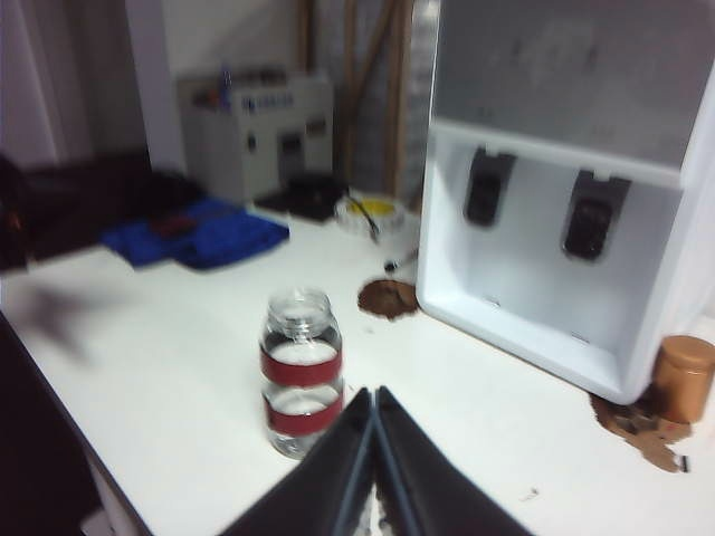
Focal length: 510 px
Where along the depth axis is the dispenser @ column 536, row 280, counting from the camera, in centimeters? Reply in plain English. Around 54.3 cm.
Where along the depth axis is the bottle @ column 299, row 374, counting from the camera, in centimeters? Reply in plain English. Around 36.9 cm.
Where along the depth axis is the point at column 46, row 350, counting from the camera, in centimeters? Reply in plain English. Around 54.0 cm.
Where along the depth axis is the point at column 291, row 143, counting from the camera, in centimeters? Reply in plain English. Around 209.0 cm.
